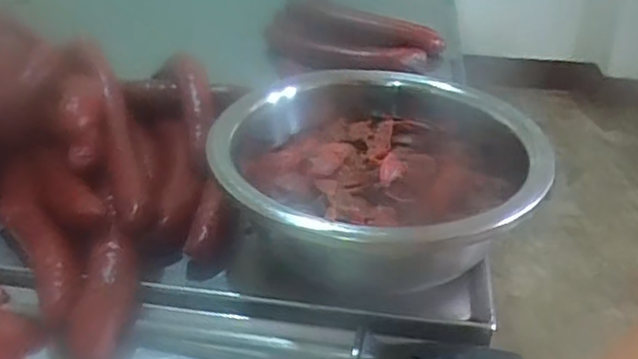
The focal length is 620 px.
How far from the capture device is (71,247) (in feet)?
1.676

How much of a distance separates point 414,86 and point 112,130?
0.318 metres

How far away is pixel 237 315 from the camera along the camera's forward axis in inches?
19.82

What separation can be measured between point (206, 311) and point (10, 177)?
0.276m

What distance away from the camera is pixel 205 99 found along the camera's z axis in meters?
0.635

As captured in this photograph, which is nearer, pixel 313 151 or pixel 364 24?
pixel 313 151

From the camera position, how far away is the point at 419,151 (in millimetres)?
552

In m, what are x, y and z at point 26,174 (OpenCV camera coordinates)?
(-0.285, -0.005, 0.611)

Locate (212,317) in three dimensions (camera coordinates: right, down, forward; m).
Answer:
(-0.084, 0.110, 0.499)

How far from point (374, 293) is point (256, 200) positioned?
0.139 m

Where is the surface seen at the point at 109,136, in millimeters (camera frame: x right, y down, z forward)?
(-205, -42, 610)

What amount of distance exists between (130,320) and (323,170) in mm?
195

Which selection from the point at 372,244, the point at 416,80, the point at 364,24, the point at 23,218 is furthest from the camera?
the point at 364,24

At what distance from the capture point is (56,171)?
577 millimetres

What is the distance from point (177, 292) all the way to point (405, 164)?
0.216 meters

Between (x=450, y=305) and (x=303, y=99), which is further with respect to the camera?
(x=303, y=99)

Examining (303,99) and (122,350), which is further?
(303,99)

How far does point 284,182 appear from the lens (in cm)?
54.2

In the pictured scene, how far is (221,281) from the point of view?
0.531 meters

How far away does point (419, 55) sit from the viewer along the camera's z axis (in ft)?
3.318

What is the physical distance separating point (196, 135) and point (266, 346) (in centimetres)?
24.1

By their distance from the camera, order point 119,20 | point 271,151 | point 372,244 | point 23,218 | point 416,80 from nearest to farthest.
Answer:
point 372,244
point 23,218
point 271,151
point 416,80
point 119,20

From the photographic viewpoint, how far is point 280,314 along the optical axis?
0.502m
